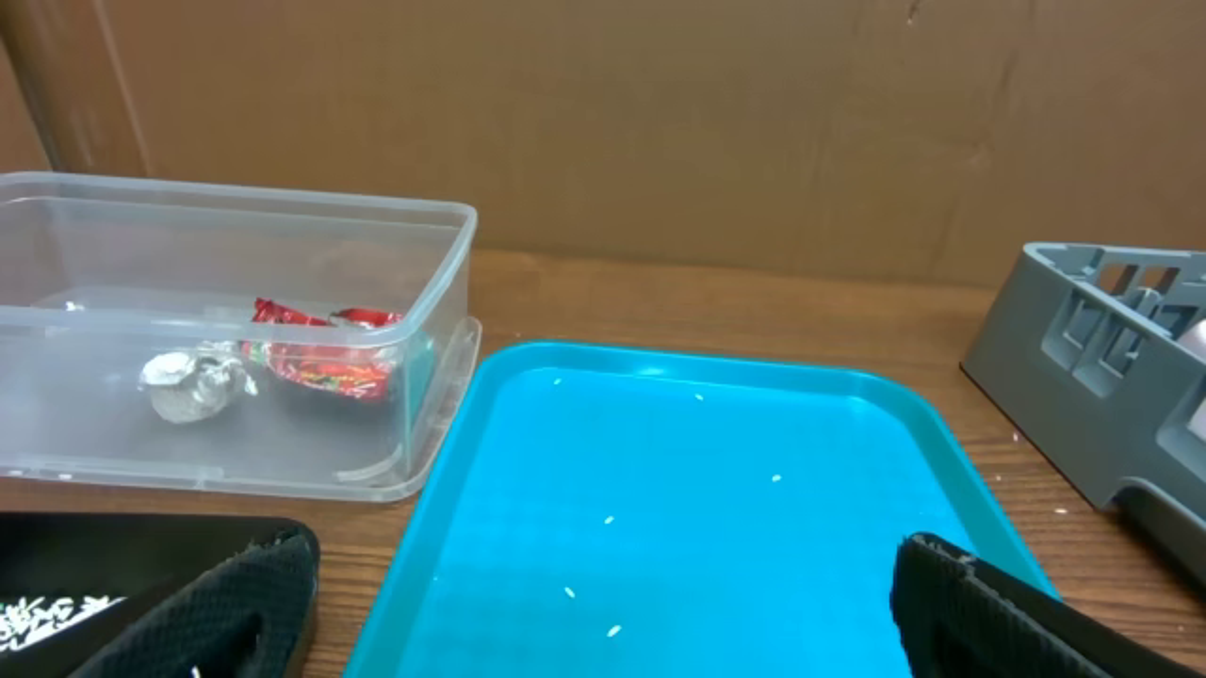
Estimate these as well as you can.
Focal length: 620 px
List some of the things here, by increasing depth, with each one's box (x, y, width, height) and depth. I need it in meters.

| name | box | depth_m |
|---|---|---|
| clear plastic container | [0, 173, 481, 328] | 0.255 |
| red snack wrapper | [243, 299, 158, 102] | 0.270 |
| crumpled foil ball | [139, 347, 117, 77] | 0.278 |
| blue plastic tray | [347, 343, 706, 335] | 0.320 |
| gray plastic basket | [963, 243, 243, 339] | 0.386 |

